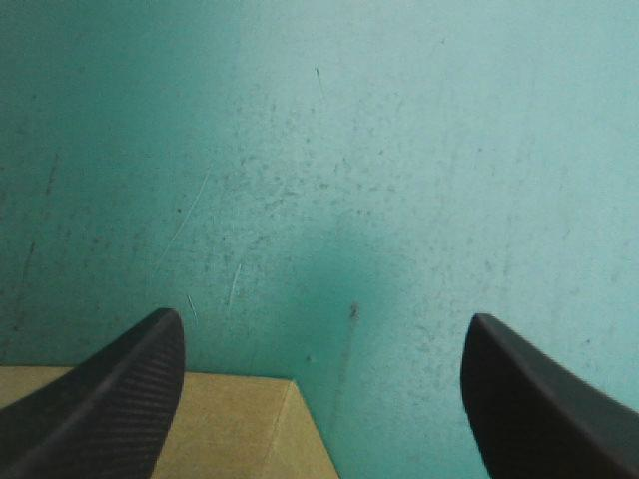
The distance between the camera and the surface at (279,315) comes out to 11.3 in.
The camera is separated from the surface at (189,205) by 11.5 in.
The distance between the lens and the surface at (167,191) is 11.5 in.
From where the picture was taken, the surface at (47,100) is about 11.7 in away.
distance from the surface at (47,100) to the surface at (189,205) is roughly 4.2 in
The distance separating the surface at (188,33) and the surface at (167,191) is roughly 3.8 in.
